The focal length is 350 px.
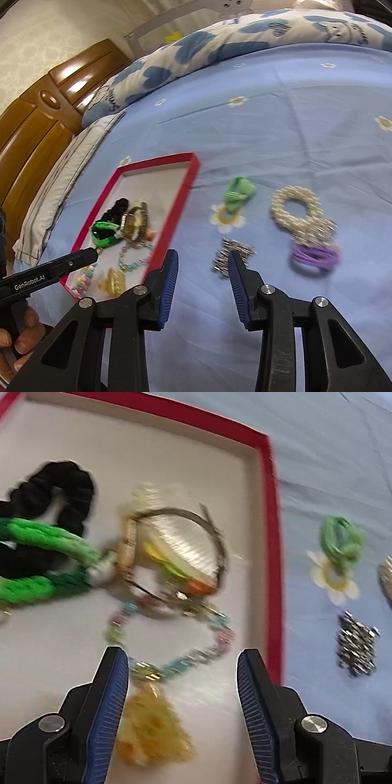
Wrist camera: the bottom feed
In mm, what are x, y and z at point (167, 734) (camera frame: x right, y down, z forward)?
(-12, 66, 148)

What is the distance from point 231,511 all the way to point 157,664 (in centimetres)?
12.4

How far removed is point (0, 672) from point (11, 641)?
0.018m

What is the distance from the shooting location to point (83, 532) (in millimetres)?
193

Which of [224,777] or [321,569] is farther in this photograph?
[321,569]

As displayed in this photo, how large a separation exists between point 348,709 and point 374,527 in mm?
179

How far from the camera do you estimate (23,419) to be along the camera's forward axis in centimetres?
22.6

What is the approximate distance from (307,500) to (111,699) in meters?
0.248

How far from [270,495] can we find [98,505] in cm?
12.0

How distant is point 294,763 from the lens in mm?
72

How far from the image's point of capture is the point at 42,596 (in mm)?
171

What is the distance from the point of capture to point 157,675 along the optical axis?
18.2cm

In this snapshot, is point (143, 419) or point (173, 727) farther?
point (143, 419)

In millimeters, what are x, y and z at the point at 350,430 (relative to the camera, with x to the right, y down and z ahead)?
(186, -185, 360)

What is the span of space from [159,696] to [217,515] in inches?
5.43

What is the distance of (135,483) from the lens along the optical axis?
9.15 inches

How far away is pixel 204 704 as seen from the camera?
0.185 meters

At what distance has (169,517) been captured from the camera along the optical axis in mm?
209

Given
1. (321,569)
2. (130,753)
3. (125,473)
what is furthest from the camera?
(321,569)

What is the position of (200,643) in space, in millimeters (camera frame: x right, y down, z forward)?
(3, 31, 199)

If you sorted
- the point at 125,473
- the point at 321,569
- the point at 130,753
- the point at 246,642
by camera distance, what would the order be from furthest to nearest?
the point at 321,569 → the point at 125,473 → the point at 246,642 → the point at 130,753

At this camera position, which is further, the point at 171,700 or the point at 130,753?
the point at 171,700

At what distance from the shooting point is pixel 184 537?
20.8cm
